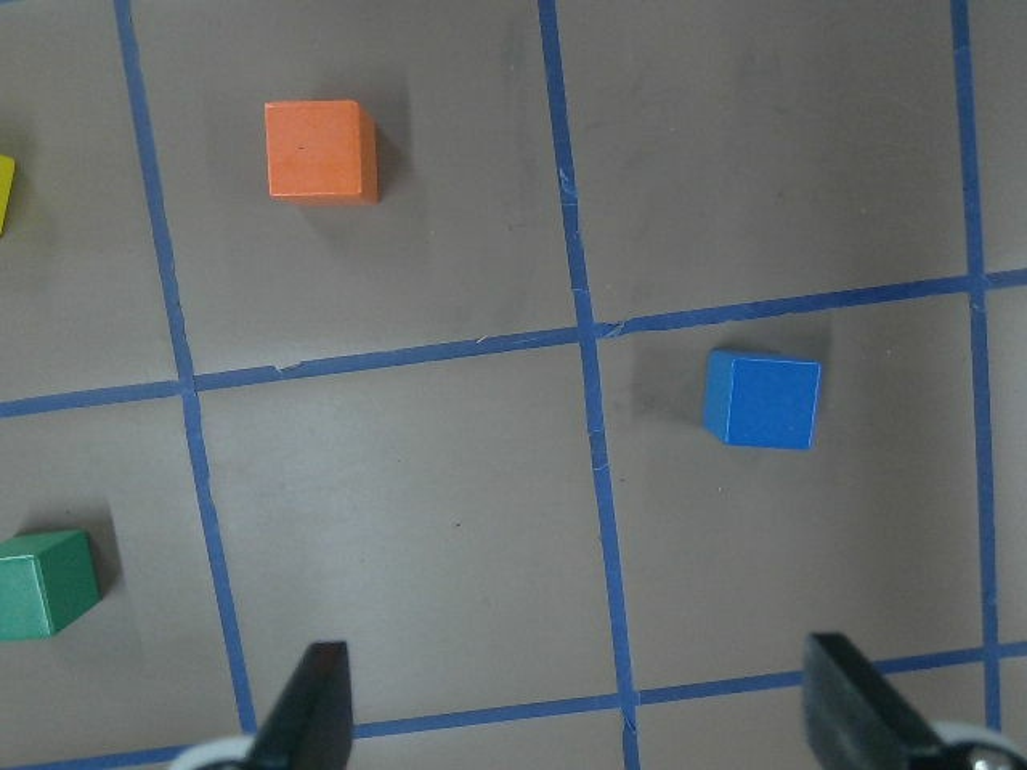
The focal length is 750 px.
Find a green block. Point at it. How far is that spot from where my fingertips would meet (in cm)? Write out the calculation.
Where the fingertips would meet: pixel (571, 653), depth ≈ 16.0 cm
Green block: pixel (48, 578), depth ≈ 42.4 cm
Forward = object depth - fingertip depth = 42.4 - 16.0 = 26.4 cm
Right of the fingertips ≈ -27.9 cm
Down from the fingertips ≈ 5.3 cm
Total distance = √(forward² + right² + down²) = √(26.4² + (-27.9)² + 5.3²) = 38.8 cm
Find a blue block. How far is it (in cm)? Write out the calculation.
Position in the image: (761, 393)
Edges: (707, 395), (815, 404)
Span in the image = √((815 - 707)² + (404 - 395)²) = 108 px
True span ≈ 5.9 cm
Distance from the camera = focal length · true span / span in the image = 750 · 5.9 / 108 = 41.0 cm
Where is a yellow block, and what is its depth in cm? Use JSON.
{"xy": [5, 161], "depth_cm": 42.3}
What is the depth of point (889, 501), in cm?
46.1
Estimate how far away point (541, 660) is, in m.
0.475
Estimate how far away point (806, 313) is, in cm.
44.6
